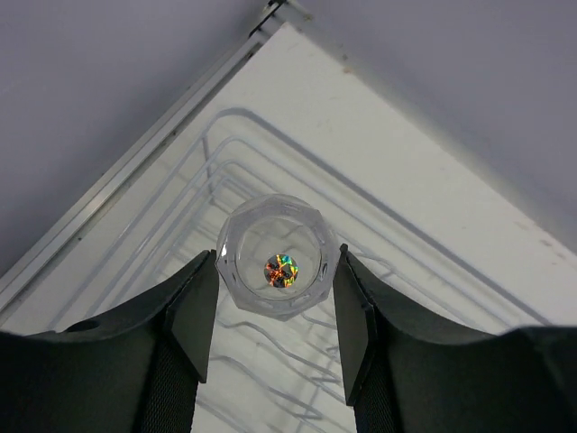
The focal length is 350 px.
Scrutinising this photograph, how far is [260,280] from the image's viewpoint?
0.459 ft

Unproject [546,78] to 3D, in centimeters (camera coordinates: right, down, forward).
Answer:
(23.5, -13.0, 32.3)

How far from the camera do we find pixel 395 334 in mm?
65

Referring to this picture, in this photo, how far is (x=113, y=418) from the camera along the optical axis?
6.8cm

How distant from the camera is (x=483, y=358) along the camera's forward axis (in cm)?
3.4

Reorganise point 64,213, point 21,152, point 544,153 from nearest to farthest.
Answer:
point 21,152 → point 64,213 → point 544,153

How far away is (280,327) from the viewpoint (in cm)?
32.7

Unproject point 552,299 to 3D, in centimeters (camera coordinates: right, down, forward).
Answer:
(31.1, 9.6, 41.8)

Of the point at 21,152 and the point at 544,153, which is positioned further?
the point at 544,153

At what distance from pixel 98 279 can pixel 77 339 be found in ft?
0.886

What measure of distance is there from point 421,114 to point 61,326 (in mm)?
436

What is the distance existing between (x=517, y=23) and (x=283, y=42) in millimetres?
233

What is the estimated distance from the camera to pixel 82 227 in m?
0.311

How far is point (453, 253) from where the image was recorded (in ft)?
1.301

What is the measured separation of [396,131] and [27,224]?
38.1 cm

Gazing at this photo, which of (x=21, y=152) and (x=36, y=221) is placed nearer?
(x=21, y=152)

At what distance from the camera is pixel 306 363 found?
322 mm

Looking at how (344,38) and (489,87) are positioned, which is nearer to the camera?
(489,87)

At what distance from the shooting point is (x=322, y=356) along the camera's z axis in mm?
331

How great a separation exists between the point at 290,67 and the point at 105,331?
0.383m

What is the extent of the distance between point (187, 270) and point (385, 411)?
78 millimetres

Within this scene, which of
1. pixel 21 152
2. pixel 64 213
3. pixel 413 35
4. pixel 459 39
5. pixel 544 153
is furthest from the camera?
pixel 544 153

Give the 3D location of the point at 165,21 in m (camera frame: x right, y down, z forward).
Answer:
(-0.101, -0.156, 0.274)
